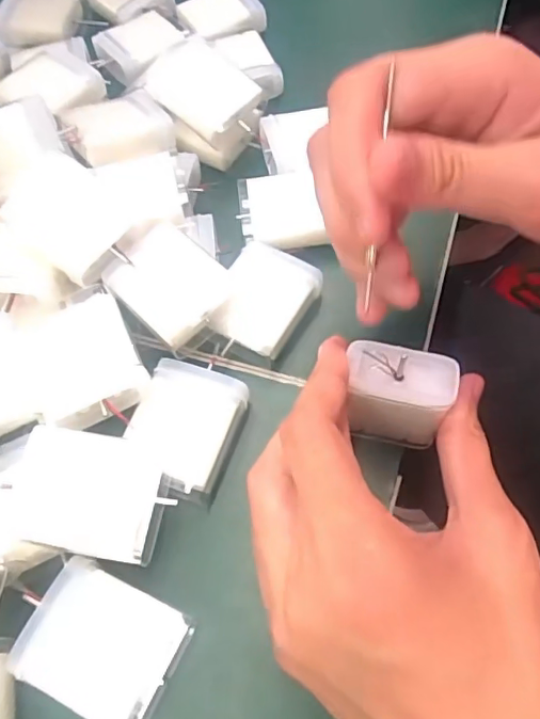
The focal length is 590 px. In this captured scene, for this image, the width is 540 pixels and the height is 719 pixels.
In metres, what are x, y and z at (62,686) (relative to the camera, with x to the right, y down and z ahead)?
(-0.068, 0.108, 0.203)

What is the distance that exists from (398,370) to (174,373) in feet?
0.311

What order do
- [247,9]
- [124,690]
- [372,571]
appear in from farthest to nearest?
1. [247,9]
2. [124,690]
3. [372,571]

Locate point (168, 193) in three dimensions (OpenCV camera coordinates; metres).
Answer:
(-0.050, -0.082, 0.288)

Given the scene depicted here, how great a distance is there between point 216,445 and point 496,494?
0.106 m

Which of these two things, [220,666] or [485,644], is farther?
[220,666]

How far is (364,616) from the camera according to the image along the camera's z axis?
0.529 feet

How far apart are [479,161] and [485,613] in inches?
5.25

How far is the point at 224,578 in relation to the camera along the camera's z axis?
23.6cm

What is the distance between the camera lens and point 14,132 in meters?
0.278

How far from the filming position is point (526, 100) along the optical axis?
0.586 feet

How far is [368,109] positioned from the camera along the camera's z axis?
0.567 ft

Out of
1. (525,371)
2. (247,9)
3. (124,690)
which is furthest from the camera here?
(525,371)

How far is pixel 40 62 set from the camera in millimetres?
328

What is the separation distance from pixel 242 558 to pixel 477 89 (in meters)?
0.189

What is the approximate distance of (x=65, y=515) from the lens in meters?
0.214

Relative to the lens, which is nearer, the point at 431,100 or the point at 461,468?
the point at 431,100

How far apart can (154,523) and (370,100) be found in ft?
0.524

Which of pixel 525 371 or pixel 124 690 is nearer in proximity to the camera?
pixel 124 690

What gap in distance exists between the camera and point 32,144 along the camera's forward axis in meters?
0.280

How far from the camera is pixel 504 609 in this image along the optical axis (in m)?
0.176

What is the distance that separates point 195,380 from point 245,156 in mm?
145

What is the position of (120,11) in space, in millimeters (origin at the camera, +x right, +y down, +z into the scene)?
(-98, -228, 377)
